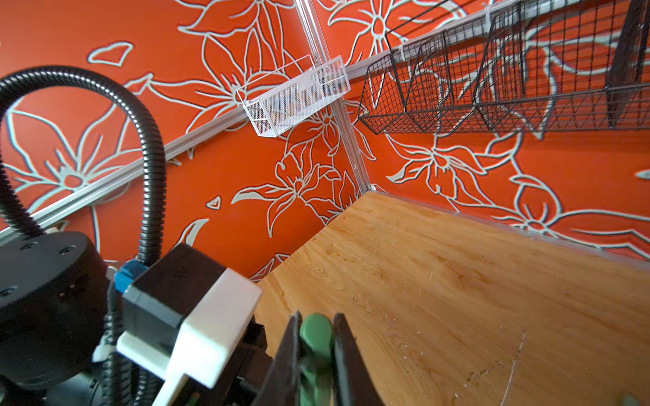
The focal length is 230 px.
(1) Compute the depth difference, the spot at (455, 80) minus the spot at (544, 292). Measure in meters. Format: JSON
Solution: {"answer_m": 0.071}
(2) Along the viewing direction, how far away is the spot at (229, 188), in meters? Format: JSON
Solution: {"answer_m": 0.650}
(3) Estimate how far from the lens the spot at (273, 336) is. Measure in meters. Format: JSON
Solution: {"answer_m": 0.523}
(4) Not the pixel distance, the real one: how far is the spot at (503, 381) from the spot at (286, 57), in meters? Format: JSON
Solution: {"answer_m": 0.796}
(5) Which is farther out, the spot at (568, 311) or the spot at (286, 57)? Format: JSON
Solution: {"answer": "spot at (286, 57)"}
(6) Along the viewing direction, how far away is the spot at (503, 381), in meters? Format: JSON
Solution: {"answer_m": 0.315}
